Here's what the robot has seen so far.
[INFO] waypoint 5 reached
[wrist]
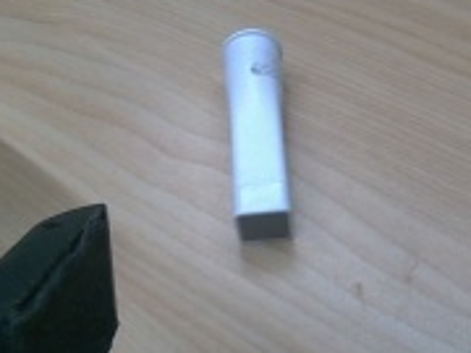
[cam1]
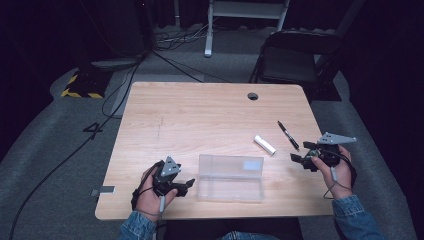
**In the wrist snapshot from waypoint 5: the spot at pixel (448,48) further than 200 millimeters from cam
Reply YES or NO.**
YES

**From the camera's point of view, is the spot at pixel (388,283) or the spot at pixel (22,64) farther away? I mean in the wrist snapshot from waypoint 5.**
spot at pixel (22,64)

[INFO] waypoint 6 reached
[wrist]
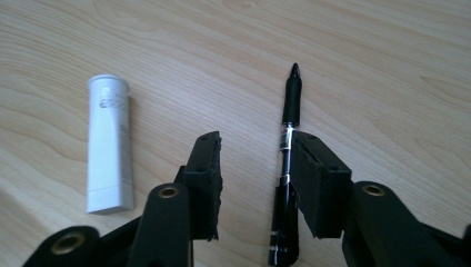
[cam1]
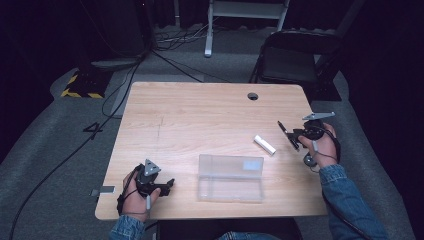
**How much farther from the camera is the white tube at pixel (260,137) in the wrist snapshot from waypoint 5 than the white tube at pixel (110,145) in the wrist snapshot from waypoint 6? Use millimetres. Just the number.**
61

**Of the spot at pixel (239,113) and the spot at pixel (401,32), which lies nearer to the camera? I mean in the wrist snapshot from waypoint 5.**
spot at pixel (239,113)

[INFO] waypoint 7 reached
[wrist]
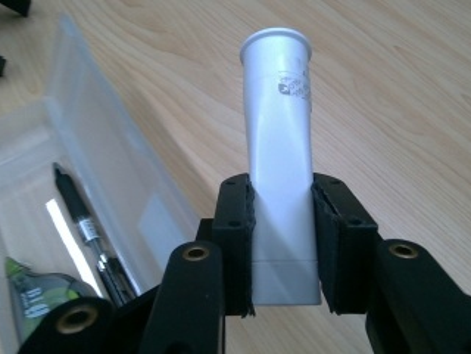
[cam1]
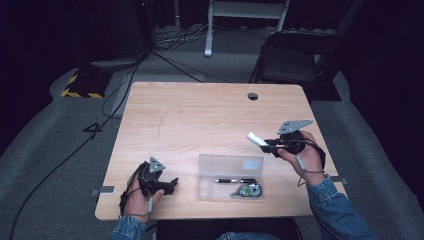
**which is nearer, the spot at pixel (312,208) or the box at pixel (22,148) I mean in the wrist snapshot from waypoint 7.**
spot at pixel (312,208)

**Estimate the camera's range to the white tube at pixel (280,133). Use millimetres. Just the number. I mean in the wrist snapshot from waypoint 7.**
96

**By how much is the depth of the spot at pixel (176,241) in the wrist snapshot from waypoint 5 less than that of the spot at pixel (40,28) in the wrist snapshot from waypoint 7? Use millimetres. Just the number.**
114

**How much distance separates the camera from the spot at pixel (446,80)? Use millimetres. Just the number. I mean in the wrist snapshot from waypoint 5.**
239

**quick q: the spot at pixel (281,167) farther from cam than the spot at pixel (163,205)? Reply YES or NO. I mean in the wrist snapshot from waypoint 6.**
YES

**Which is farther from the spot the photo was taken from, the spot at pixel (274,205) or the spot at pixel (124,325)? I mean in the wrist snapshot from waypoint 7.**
spot at pixel (274,205)

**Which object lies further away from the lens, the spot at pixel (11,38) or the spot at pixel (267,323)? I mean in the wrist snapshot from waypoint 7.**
spot at pixel (11,38)

